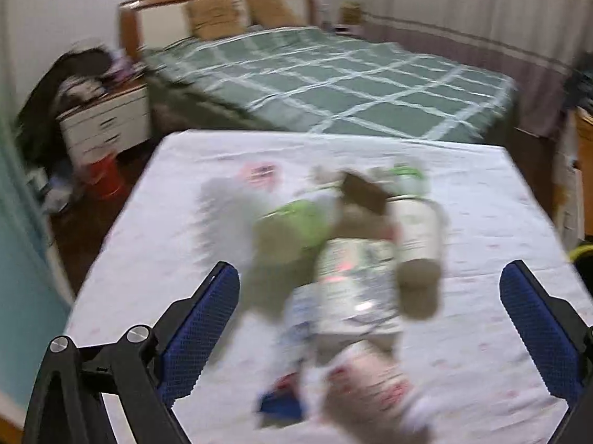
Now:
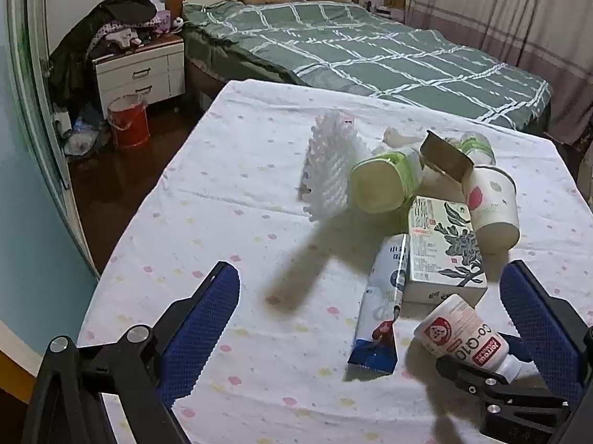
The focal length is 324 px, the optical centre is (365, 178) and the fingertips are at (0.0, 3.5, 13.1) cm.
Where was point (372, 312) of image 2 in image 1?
[279, 364]
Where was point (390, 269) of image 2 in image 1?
[294, 322]
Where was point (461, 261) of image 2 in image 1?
[371, 305]
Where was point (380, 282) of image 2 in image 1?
[289, 334]
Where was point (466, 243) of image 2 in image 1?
[381, 285]
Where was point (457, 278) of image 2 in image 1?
[364, 326]
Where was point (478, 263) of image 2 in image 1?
[394, 305]
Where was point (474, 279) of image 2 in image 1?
[385, 325]
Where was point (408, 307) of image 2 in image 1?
[321, 354]
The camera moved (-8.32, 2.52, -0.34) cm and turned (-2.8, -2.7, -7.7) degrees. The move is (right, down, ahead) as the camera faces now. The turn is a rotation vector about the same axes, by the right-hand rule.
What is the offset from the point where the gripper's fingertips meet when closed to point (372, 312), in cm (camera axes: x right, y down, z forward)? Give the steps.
Match in image 1: (279, 364)
Lens distortion: too large to triangulate
Estimated depth: about 22.8 cm
Right of the camera: about 0.5 cm
Down from the camera: about 10.1 cm
From the fingertips = (right, down, depth) - fingertips = (0.5, 10.1, 22.8) - (0.0, 3.5, 13.1) = (0.5, 6.6, 9.7) cm
Between the fingers? no
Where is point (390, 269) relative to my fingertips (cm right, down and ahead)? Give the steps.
Match in image 1: (294, 322)
Lens distortion: too large to triangulate
Estimated depth: about 25.7 cm
Right of the camera: about 2.1 cm
Down from the camera: about 7.5 cm
From the fingertips = (right, down, depth) - fingertips = (2.1, 7.5, 25.7) - (0.0, 3.5, 13.1) = (2.1, 4.0, 12.6) cm
Between the fingers? no
